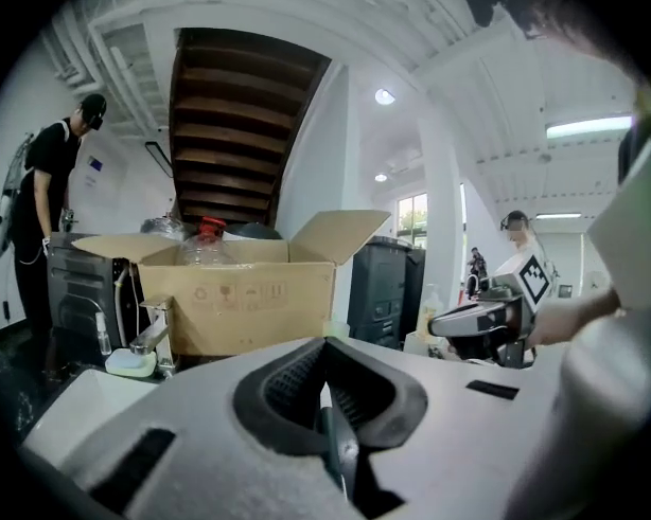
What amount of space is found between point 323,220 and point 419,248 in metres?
1.048

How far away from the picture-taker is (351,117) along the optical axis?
77.8cm

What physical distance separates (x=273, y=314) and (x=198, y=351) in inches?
9.25

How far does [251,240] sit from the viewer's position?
2.786 ft

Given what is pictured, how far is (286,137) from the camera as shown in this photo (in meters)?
1.404

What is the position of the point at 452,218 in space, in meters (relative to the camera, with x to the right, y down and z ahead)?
(0.939, -0.305, 0.988)

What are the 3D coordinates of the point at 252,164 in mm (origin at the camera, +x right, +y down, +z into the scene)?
(-813, -1077, 1543)

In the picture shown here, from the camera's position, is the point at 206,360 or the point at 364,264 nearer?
the point at 206,360

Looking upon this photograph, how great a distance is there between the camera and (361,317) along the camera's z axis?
0.976m

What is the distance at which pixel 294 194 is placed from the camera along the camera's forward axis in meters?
1.596

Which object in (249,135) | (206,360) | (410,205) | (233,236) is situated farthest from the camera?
(410,205)

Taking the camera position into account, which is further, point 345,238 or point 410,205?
point 410,205

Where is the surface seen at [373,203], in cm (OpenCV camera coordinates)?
(189.3, -220.4, 593.2)

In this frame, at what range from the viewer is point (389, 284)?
3.505ft

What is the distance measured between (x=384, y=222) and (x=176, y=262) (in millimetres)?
789

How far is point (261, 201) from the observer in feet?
6.705

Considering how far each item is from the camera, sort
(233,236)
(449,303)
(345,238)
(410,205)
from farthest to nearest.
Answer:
(410,205), (233,236), (449,303), (345,238)

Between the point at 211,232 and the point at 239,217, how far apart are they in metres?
1.691

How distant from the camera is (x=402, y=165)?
422.5cm

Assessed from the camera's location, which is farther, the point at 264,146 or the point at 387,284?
the point at 264,146

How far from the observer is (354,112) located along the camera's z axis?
0.788 metres

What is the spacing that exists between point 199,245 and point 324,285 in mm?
549

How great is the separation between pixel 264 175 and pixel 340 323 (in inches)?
75.01
